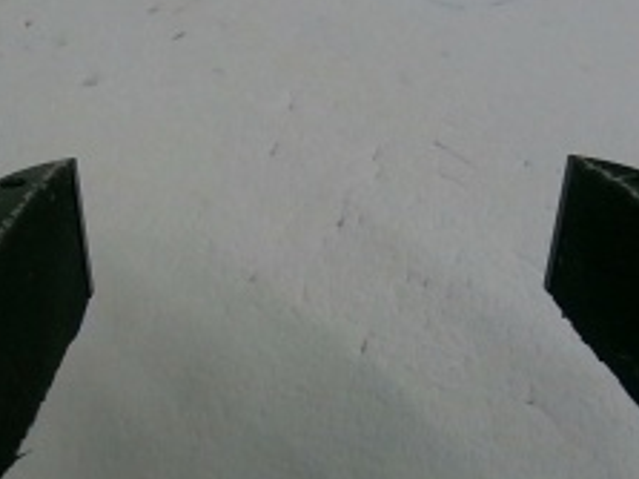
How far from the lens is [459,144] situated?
0.589ft

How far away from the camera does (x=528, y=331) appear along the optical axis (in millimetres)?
147

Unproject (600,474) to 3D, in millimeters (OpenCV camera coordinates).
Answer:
(56, 47, 130)

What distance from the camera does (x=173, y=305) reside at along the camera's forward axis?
0.132 m

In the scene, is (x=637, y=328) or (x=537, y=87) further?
(x=537, y=87)

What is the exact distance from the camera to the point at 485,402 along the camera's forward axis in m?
0.134

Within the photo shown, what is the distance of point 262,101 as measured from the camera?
0.175 meters

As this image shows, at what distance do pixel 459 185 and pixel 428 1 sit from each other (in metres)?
0.085

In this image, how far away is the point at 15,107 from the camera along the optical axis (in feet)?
0.511

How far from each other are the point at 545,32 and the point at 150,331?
0.174 meters

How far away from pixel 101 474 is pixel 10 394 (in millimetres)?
41

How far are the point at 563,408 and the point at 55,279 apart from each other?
10.6cm

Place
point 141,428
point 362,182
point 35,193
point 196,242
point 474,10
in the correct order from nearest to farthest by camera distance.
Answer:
1. point 35,193
2. point 141,428
3. point 196,242
4. point 362,182
5. point 474,10

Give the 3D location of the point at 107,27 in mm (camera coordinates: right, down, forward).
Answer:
(-64, -64, 181)

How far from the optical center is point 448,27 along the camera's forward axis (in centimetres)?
21.3

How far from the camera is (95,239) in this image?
138mm

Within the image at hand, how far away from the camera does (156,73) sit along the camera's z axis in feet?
0.569

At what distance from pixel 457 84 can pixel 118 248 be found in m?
0.116

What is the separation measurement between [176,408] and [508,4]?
0.187m

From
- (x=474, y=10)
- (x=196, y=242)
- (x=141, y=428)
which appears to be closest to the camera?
(x=141, y=428)

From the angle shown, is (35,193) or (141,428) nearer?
(35,193)

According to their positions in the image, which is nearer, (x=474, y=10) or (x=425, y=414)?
(x=425, y=414)

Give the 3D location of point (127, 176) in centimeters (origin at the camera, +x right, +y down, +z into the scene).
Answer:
(-4.7, -1.6, 15.0)
